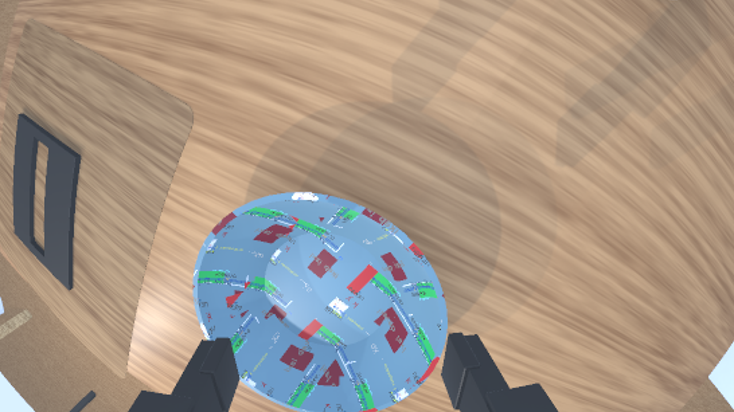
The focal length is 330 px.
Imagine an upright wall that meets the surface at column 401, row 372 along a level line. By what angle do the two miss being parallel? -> 35°
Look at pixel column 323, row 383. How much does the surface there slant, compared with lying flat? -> 53°
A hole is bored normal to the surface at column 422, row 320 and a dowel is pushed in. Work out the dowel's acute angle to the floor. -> 36°
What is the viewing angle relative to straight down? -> 15°
